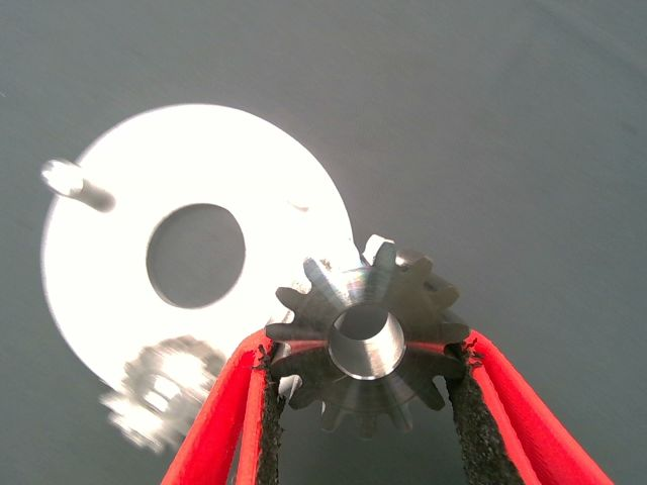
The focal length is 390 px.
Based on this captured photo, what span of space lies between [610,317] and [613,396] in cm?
3.5

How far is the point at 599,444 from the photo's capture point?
16.9cm

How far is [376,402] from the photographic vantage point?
3.15 inches

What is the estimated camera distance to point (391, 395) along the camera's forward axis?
8.0 centimetres

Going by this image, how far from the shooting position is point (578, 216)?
177mm

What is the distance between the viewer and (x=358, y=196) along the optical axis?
179 millimetres

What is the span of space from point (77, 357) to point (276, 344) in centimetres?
14.0

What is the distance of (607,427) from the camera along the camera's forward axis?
0.170 meters

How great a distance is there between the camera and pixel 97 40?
0.616ft

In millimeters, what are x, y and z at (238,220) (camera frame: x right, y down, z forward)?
(-39, -13, 173)

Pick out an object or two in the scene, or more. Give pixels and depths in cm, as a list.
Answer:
- dark gear (365, 345): 8.8 cm

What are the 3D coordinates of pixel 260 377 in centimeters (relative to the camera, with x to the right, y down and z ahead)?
(-1.3, 2.5, 7.5)

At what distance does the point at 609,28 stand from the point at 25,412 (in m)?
0.324

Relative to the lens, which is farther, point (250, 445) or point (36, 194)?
point (36, 194)

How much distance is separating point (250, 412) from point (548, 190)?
6.66 inches

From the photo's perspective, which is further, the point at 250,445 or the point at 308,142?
the point at 308,142

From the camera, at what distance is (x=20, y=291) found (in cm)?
17.7
